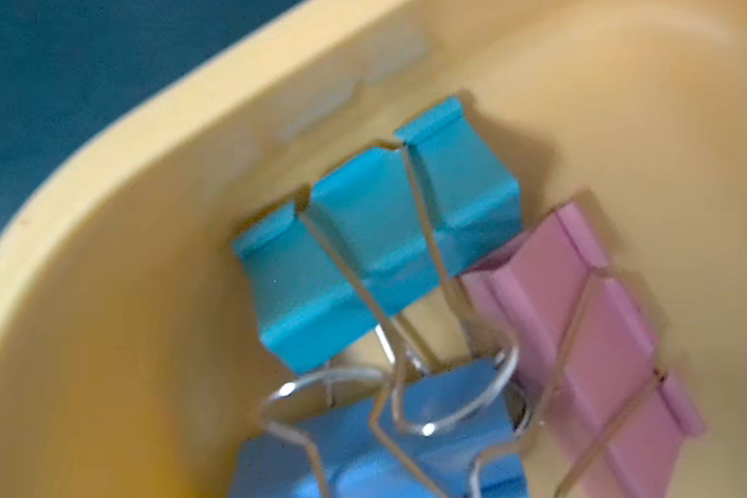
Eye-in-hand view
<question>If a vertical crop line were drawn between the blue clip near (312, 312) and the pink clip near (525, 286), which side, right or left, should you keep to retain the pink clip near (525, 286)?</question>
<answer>right</answer>
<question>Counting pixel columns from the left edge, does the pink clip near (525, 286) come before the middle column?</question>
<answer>no</answer>
